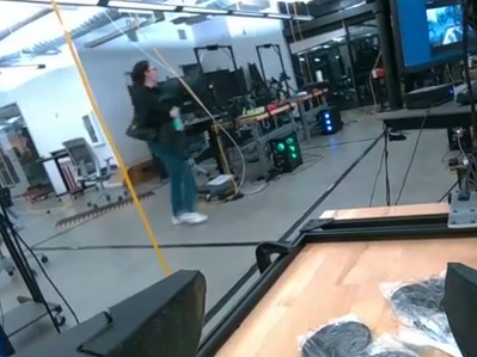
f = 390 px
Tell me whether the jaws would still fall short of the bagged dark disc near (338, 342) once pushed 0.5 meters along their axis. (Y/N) N
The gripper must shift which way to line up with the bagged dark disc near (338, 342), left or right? right
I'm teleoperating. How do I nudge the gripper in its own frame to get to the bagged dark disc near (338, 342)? 0.052 meters to the right; 0.265 meters down; 0.300 meters forward
